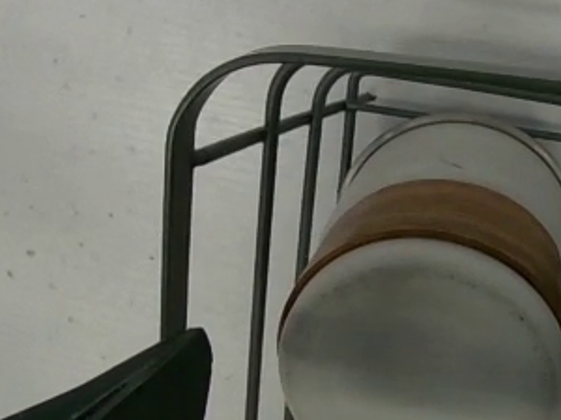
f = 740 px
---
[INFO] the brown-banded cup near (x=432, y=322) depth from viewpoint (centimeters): 14
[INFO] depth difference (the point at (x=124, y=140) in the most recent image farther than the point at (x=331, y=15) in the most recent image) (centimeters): 4
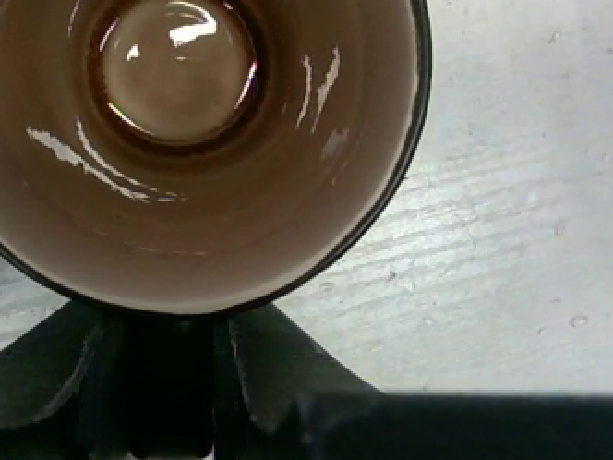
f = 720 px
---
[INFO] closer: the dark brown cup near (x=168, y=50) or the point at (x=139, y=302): point at (x=139, y=302)
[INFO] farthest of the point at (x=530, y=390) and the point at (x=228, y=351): point at (x=530, y=390)
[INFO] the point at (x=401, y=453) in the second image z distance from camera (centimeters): 4
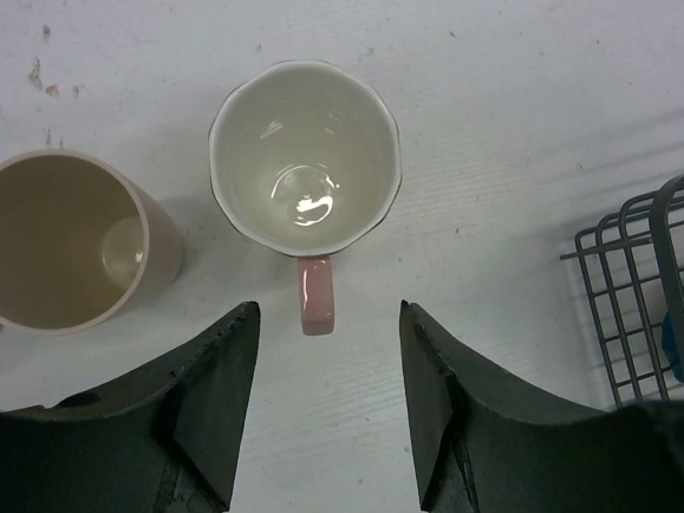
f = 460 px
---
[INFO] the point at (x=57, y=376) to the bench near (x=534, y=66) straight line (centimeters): 38
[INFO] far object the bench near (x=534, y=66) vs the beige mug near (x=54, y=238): bench
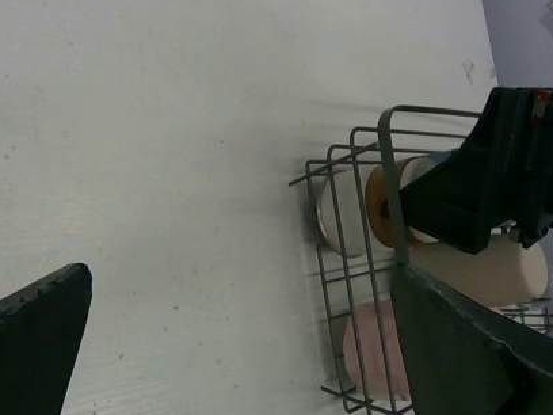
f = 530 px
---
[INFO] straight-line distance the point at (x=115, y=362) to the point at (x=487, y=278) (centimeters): 32
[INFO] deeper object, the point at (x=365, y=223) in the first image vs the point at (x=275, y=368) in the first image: point at (x=275, y=368) in the first image
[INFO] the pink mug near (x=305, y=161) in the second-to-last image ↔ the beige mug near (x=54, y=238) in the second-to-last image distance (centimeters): 15
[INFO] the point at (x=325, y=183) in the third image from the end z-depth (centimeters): 11
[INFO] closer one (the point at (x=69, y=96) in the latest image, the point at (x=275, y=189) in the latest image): point at (x=69, y=96) in the latest image
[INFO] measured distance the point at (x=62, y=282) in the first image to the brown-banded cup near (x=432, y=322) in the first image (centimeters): 20
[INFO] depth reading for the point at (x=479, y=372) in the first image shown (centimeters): 14
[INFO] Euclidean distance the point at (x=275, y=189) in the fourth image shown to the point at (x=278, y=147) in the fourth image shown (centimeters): 4
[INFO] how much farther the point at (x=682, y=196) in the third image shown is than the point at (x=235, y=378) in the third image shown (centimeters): 21
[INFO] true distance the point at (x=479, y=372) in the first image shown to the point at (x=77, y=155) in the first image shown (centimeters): 19
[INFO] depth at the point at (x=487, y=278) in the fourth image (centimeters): 46
